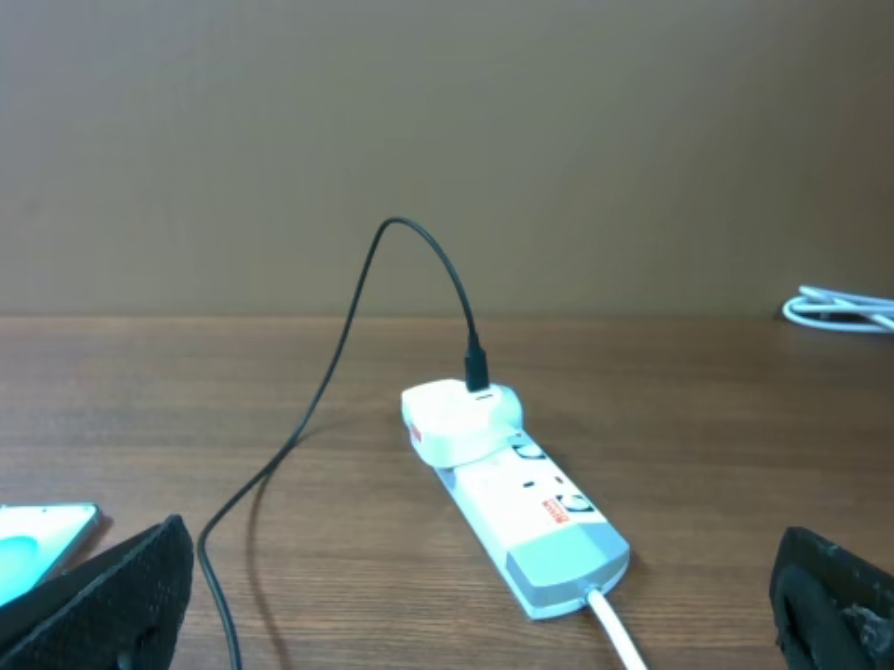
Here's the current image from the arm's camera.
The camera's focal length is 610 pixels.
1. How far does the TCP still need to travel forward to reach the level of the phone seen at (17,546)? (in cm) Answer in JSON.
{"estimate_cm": 18.6}
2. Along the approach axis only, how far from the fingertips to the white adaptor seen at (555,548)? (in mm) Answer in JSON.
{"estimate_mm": 168}
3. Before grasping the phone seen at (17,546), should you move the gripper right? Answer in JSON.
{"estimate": false}
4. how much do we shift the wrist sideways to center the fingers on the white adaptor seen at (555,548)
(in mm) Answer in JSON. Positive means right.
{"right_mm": 37}
